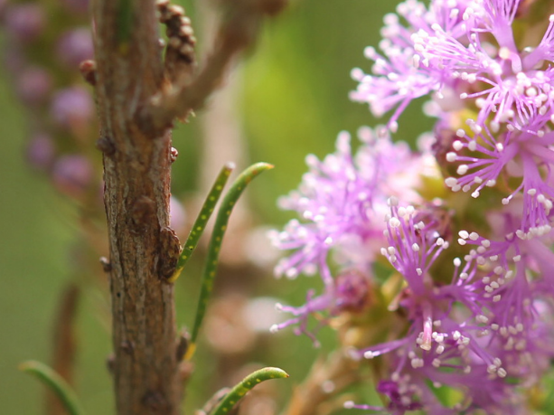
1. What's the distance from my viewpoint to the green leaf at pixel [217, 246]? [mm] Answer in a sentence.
The distance from the camera to the green leaf at pixel [217, 246] is 96 mm.
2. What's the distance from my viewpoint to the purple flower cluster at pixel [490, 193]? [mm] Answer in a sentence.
The distance from the camera to the purple flower cluster at pixel [490, 193] is 105 mm.
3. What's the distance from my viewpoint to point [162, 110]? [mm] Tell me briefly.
The distance from the camera to point [162, 110] is 86 mm.
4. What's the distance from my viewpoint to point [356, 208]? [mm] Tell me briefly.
The distance from the camera to point [356, 208] is 110 mm.
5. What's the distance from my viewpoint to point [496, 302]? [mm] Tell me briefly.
The distance from the camera to point [496, 302] is 102 mm.
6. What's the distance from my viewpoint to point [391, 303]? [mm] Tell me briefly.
The distance from the camera to point [391, 303] is 107 mm.
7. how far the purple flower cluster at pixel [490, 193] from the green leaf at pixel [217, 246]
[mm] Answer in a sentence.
The green leaf at pixel [217, 246] lies at a distance from the purple flower cluster at pixel [490, 193] of about 22 mm.
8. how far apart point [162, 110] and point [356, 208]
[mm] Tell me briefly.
Point [162, 110] and point [356, 208] are 26 mm apart.
